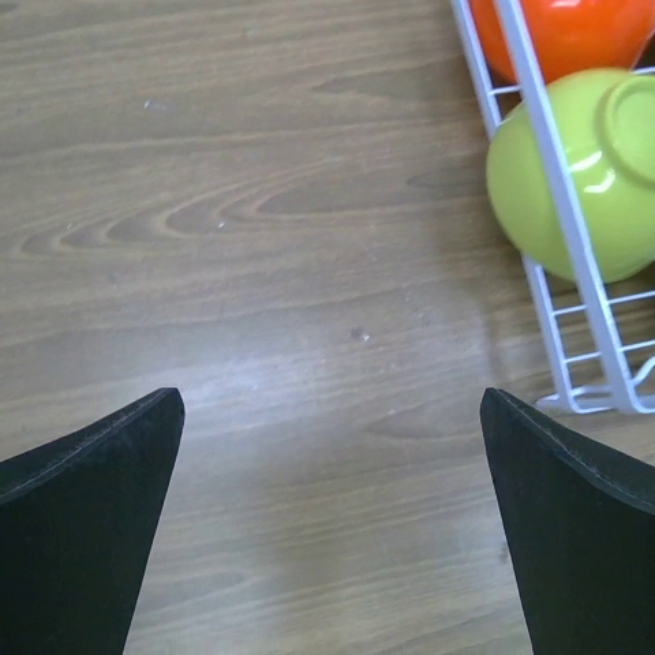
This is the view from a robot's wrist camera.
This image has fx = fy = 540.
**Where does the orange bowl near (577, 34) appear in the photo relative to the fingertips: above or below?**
In the photo, the orange bowl near (577, 34) is above the fingertips.

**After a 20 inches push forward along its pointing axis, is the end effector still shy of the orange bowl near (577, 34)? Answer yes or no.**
No

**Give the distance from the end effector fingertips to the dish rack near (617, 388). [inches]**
Estimated at 5.5 inches.

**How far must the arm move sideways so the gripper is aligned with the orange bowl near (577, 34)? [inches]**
Roughly 4.9 inches right for the orange bowl near (577, 34).

